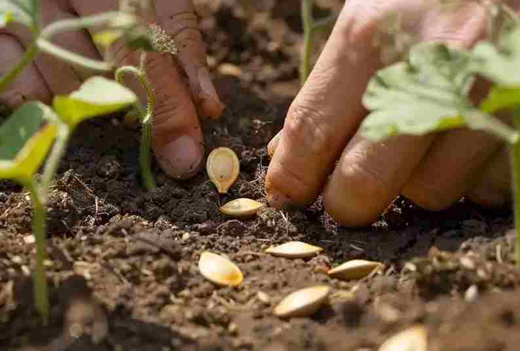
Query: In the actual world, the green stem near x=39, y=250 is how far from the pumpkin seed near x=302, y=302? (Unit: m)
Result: 0.076 meters
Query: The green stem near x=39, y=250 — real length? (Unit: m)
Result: 0.038 meters
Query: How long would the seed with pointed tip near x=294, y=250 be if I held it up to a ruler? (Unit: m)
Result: 0.018 meters
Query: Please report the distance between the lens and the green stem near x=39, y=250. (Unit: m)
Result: 0.288 meters
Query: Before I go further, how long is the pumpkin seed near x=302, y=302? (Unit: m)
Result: 0.017 meters
